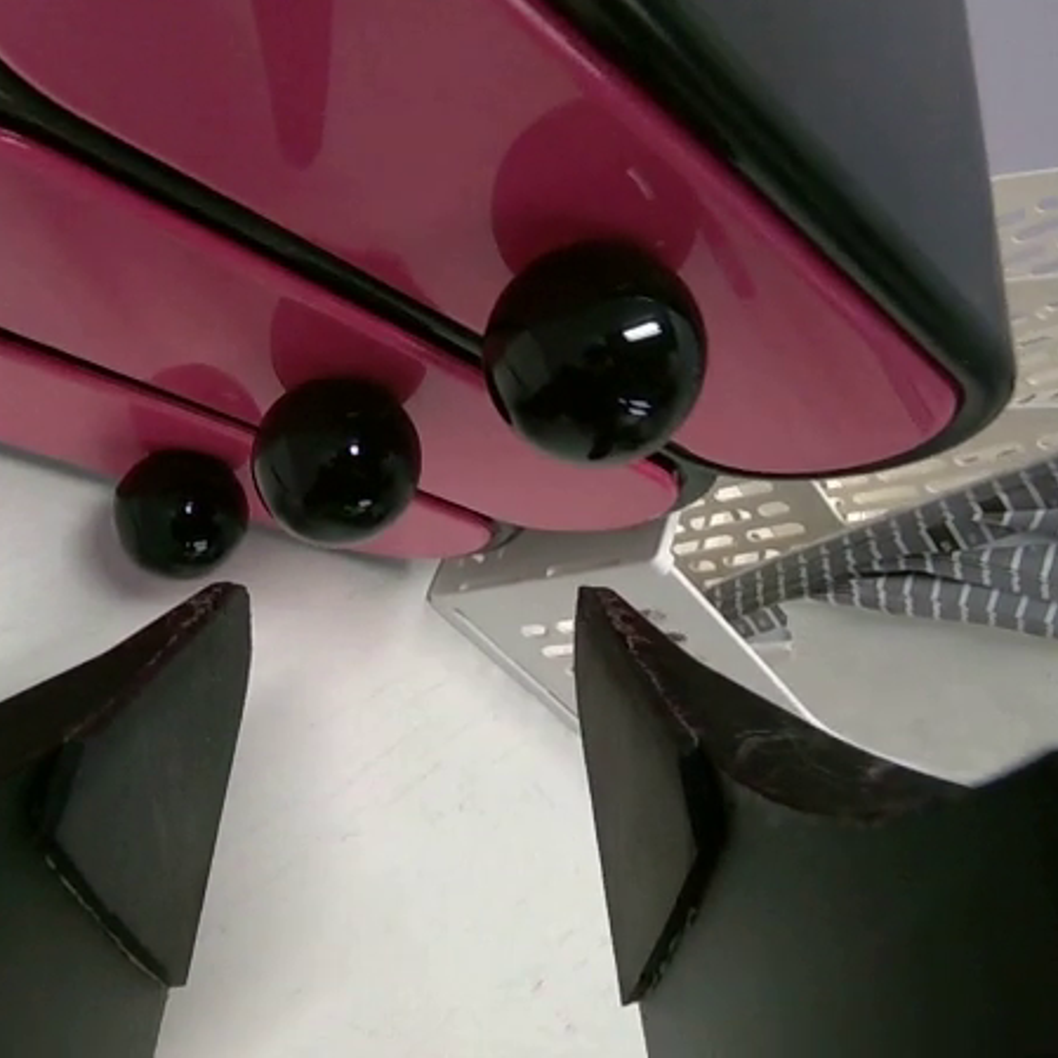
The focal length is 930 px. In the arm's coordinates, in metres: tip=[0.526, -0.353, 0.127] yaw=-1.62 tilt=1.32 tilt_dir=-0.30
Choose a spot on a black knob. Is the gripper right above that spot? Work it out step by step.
Black knob: at (592, 352)
Where the gripper would land: (101, 675)
Gap right in the picture ≈ -0.011 m (measured parallel to the ground, though from here the point appears right of the landing spot)
Gap up in the picture ≈ 0.024 m
Picture right, in the arm's axes = (cos(yaw), sin(yaw)) = (cos(-1.62), sin(-1.62)) = (-0.049, -0.999)
Picture up, in the arm's axes = (-sin(yaw), cos(yaw)) = (0.999, -0.049)
Move = gap right * picture right + gap up * picture up = -0.011 * (-0.049, -0.999) + 0.024 * (0.999, -0.049) = (0.025, 0.010) m
Goal = tip + move = (0.526, -0.353) + (0.025, 0.010) = (0.551, -0.343) m
Distance to move = sqrt(0.025^2 + 0.010^2) = 0.027 m
Lined up (within 0.02 m)? 0.027 >= 0.02, so no
